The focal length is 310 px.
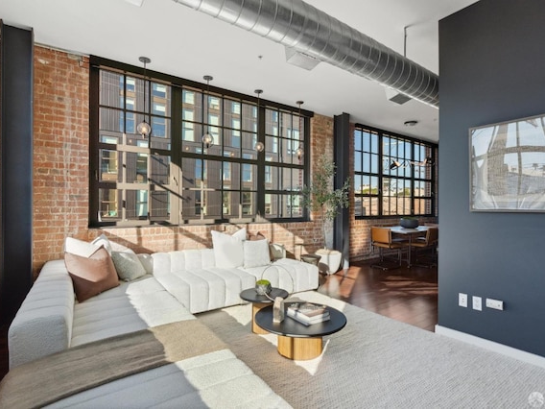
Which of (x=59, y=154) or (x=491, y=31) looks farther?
(x=59, y=154)

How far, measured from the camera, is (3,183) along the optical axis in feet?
11.6

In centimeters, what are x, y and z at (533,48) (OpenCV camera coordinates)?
(231, -138, 263)

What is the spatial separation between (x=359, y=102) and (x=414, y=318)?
13.0 feet

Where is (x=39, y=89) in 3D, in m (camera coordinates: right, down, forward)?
(-2.86, -1.41, 3.94)

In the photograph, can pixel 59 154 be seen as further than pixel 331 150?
No

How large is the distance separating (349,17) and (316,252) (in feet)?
13.7

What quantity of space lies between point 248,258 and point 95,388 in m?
3.13

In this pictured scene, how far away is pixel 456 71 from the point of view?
3.18 metres

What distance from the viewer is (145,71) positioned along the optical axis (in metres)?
4.58

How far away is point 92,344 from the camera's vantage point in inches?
81.7

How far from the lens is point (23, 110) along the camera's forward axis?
3616mm

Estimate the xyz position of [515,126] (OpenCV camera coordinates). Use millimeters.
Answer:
(2181, -701, 2672)

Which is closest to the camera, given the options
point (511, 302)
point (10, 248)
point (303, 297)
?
point (511, 302)

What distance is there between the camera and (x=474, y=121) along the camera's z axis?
3.01 m

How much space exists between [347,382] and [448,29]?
361 centimetres

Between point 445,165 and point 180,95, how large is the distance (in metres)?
3.97

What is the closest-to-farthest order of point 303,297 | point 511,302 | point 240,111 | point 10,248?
point 511,302 → point 10,248 → point 303,297 → point 240,111

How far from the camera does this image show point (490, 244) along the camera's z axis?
2.89 metres

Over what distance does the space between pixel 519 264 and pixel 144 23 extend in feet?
14.6

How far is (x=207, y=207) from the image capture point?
5482mm

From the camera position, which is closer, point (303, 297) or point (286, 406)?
point (286, 406)

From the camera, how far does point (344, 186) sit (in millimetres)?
6453
